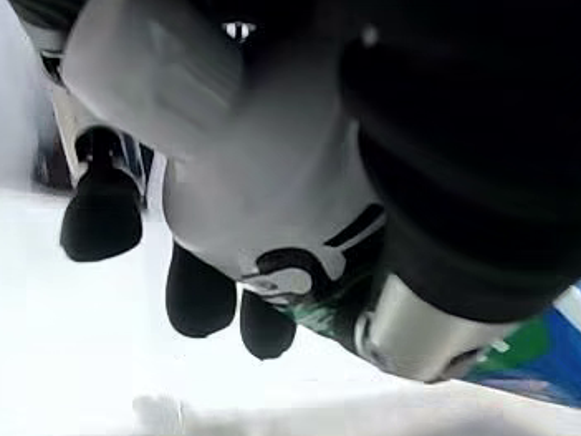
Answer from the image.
The spot at pixel (187, 123) — depth in metres?
Answer:
0.073 meters
How far away does the spot at pixel (182, 38) sit from the point where this was shot in metres?
Answer:
0.068 meters
How far does the camera sit from the spot at pixel (234, 151) in metres?
Answer:
0.078 meters
Can you tell how far the spot at pixel (196, 216) is from the camera in metres?
Answer:
0.085 meters
From the viewpoint of this shot, is the spot at pixel (318, 141) under 0.05 meters away? (Y/N)
Answer:
N
Let me know the depth of the spot at pixel (229, 30). Use metres.
Answer:
0.076 meters
I'd like the distance from the camera to the spot at pixel (196, 78). Use metres.
Answer:
0.070 meters
Let me check the distance from the spot at pixel (229, 30) to the spot at pixel (196, 216). Use metres.
Answer:
0.029 meters
